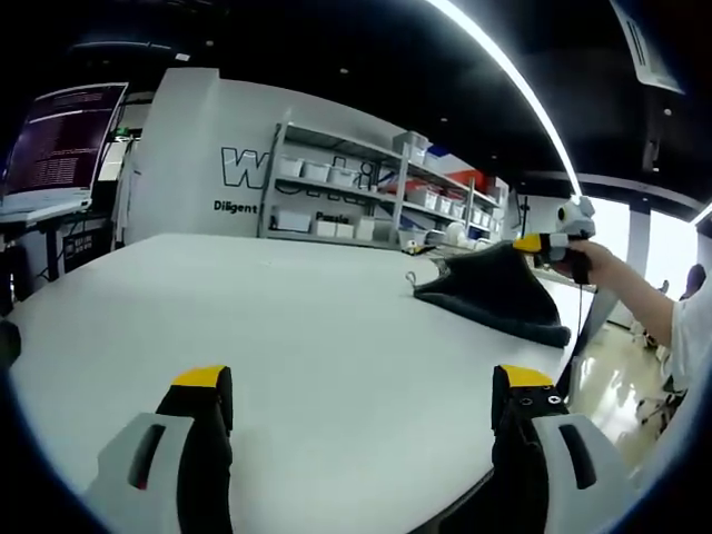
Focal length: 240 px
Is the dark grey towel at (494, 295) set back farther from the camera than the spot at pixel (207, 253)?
Nope.

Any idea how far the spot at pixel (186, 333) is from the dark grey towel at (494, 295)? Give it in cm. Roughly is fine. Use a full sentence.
As the crow flies, the spot at pixel (186, 333) to the dark grey towel at (494, 295) is 45cm.

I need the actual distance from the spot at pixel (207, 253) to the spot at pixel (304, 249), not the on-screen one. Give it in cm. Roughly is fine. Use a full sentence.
The estimated distance from the spot at pixel (304, 249) to the spot at pixel (207, 253) is 42cm.

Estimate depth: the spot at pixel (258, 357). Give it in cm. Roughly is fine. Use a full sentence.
Along the camera's viewing axis, the spot at pixel (258, 357) is 19cm out.

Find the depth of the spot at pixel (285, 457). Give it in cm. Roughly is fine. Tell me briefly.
The depth of the spot at pixel (285, 457) is 9cm.

